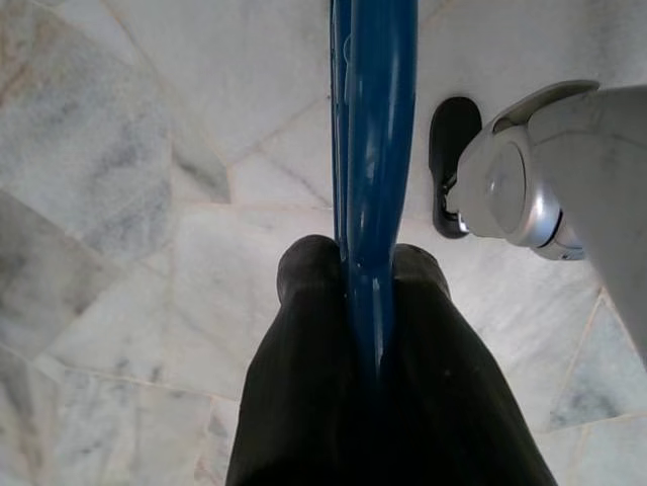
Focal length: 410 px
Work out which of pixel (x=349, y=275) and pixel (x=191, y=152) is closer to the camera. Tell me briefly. Pixel (x=349, y=275).
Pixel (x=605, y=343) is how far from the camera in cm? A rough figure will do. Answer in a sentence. It's 63 centimetres away.
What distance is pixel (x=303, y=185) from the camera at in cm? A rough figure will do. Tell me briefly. 63 centimetres or so.
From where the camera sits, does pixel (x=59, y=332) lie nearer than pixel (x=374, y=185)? No
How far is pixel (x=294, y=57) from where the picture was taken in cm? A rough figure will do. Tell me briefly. About 58 centimetres.
